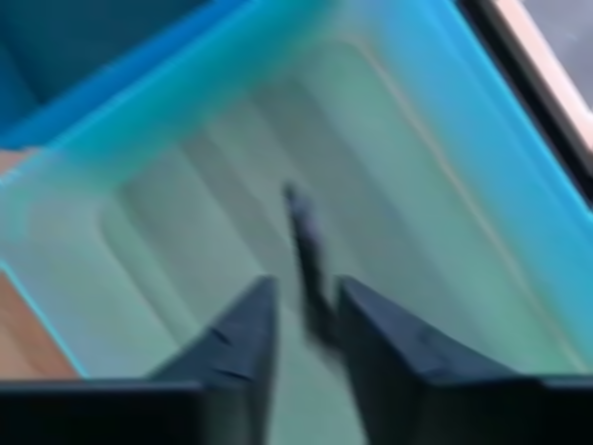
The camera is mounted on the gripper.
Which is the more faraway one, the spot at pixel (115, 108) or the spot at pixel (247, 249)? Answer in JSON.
{"result": "spot at pixel (247, 249)"}
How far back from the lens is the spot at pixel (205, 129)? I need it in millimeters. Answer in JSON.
{"result_mm": 207}
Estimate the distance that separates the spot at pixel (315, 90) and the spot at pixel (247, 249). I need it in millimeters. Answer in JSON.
{"result_mm": 89}
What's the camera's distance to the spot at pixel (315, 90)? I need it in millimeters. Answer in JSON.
{"result_mm": 206}
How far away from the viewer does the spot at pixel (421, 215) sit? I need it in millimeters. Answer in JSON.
{"result_mm": 212}
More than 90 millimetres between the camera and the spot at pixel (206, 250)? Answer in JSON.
{"result": true}
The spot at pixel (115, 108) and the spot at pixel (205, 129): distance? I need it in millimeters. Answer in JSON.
{"result_mm": 69}
